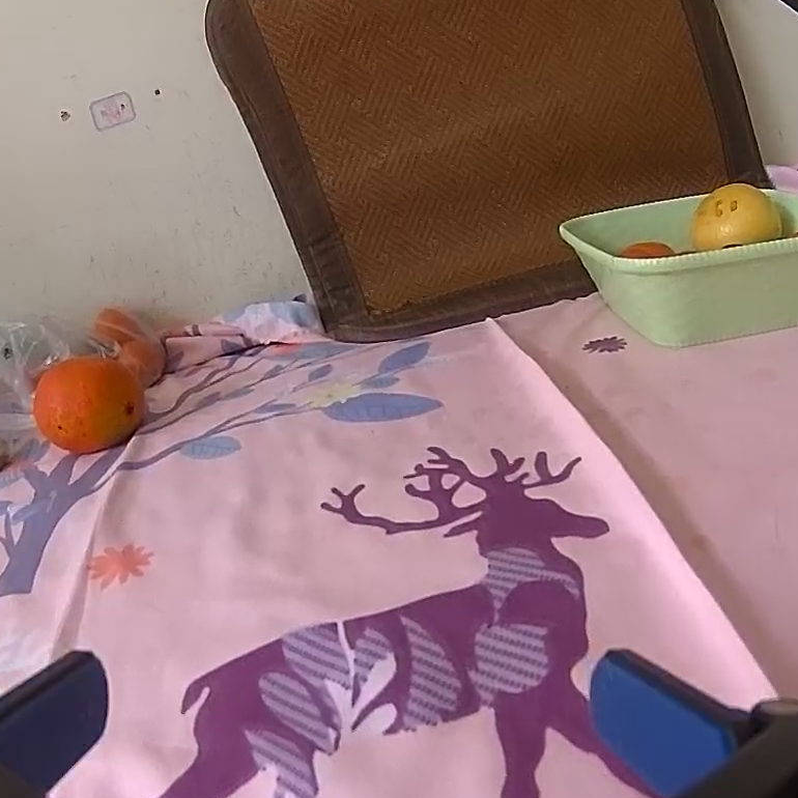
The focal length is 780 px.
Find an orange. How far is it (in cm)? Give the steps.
Pixel: (89, 399)
Endpoints: (88, 357), (88, 452)
Size in the image = 452 - 357 = 95 px
True size ≈ 6.0 cm
Depth = focal length · true size / size in the image = 780 · 6.0 / 95 = 49.3 cm
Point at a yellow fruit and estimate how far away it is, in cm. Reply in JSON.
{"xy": [734, 217], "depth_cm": 43.7}
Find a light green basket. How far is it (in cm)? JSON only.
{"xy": [786, 282], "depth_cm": 35.8}
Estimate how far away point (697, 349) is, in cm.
38.2
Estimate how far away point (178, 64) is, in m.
0.522
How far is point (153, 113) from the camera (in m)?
0.539
